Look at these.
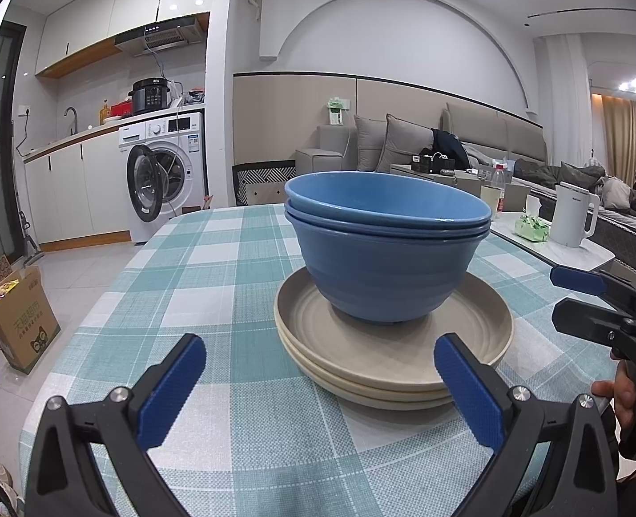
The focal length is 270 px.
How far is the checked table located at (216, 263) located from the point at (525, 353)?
Approximately 392 millimetres
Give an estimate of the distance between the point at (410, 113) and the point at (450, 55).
Approximately 923 millimetres
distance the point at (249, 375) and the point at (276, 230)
Approximately 338 millimetres
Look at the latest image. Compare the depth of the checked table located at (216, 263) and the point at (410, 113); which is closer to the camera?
The checked table located at (216, 263)
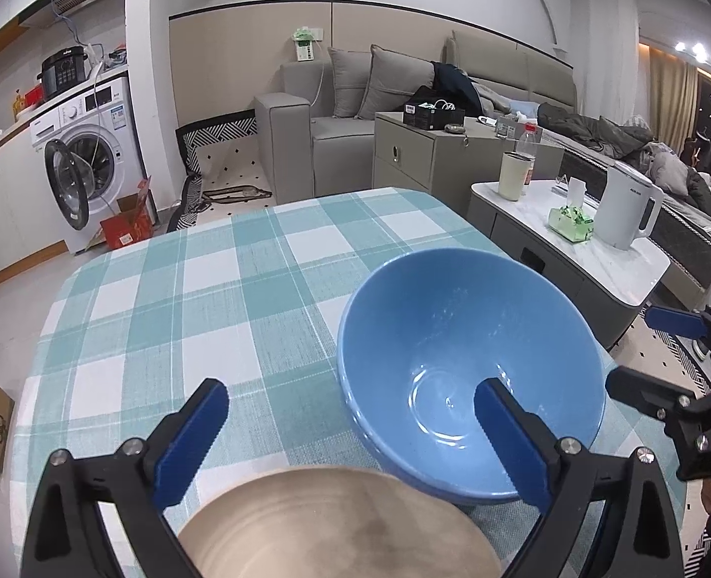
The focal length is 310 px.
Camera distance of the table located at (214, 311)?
Approximately 315 millimetres
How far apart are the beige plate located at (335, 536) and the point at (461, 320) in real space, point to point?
Approximately 183 millimetres
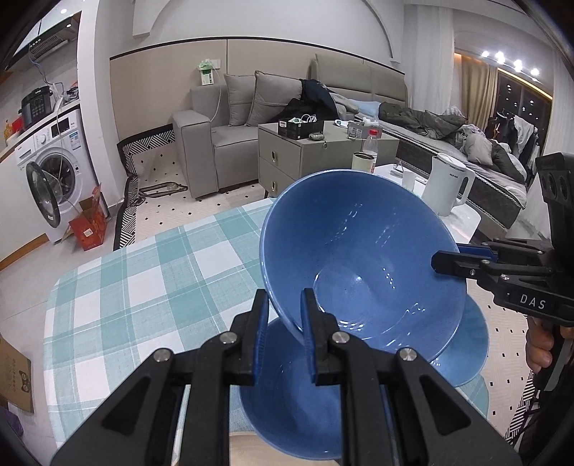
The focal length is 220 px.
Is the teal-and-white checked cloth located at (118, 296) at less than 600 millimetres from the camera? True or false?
True
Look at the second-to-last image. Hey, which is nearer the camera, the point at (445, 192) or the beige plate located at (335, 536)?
The beige plate located at (335, 536)
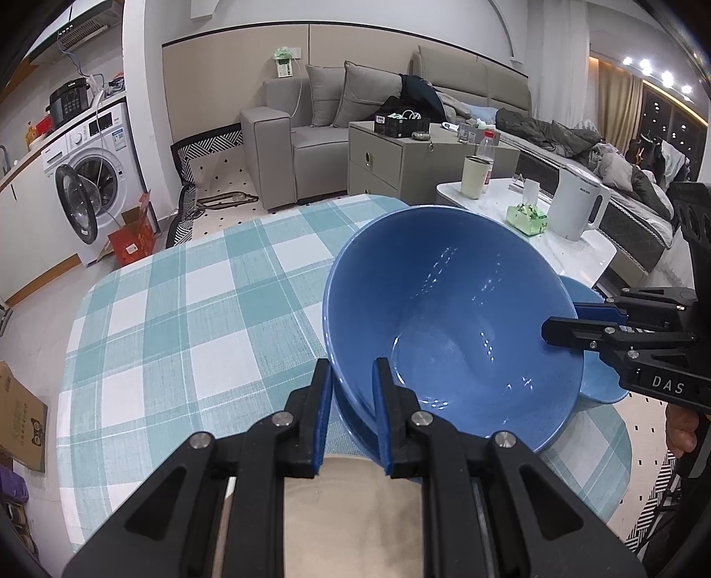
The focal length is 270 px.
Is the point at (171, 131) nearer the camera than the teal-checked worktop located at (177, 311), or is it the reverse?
The teal-checked worktop located at (177, 311)
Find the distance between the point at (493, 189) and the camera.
Approximately 881 millimetres
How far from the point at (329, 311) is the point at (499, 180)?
Approximately 1184 millimetres
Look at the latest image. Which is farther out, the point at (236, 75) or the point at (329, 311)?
The point at (236, 75)
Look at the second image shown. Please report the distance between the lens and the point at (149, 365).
Approximately 253 millimetres
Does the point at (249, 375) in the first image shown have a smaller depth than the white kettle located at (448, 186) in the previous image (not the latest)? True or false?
True
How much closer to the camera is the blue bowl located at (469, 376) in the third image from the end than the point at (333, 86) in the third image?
1725 millimetres
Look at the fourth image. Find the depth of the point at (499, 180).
Approximately 984 millimetres
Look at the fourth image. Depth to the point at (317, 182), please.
Approximately 1385 millimetres
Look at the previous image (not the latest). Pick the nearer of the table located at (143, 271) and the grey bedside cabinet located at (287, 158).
The table
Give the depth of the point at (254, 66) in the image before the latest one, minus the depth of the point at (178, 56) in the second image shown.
334 millimetres
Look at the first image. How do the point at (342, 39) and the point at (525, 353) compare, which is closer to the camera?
The point at (525, 353)
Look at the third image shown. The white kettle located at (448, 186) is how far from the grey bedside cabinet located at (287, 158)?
Approximately 700 millimetres
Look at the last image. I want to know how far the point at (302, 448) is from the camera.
Approximately 71 millimetres
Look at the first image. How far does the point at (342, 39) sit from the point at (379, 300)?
Approximately 2555 millimetres
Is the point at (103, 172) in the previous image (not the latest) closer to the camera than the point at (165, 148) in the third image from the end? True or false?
True
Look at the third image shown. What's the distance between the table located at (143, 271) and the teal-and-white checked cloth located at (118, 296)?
Approximately 75 millimetres
